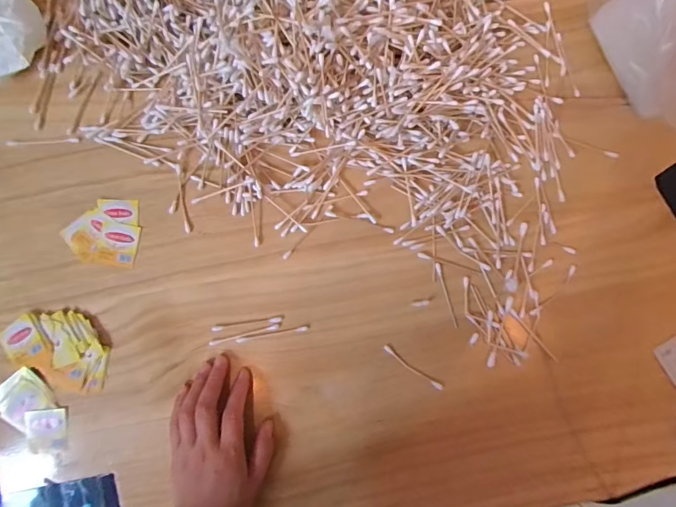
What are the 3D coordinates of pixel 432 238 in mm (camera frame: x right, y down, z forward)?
(97, -16, 391)

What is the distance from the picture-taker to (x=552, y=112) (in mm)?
400

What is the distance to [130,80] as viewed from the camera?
394mm

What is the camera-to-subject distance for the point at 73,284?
38.7cm

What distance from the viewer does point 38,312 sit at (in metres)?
0.380

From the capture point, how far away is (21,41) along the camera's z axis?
368 mm

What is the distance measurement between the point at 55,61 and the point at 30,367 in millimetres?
316

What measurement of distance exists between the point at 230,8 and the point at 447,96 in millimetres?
214

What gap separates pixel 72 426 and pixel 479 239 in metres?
0.460

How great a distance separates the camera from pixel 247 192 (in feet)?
1.263

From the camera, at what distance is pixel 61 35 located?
37.9 cm

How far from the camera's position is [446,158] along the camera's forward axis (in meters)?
0.394

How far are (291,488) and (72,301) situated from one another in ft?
0.947

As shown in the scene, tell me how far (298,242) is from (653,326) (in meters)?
0.378

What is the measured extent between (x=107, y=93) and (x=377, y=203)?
0.300 m

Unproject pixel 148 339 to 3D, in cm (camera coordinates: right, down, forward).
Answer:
(-19.4, 8.8, 38.8)

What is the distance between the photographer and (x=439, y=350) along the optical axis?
15.30 inches

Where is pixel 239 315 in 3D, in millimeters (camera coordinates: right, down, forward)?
(-102, 64, 393)
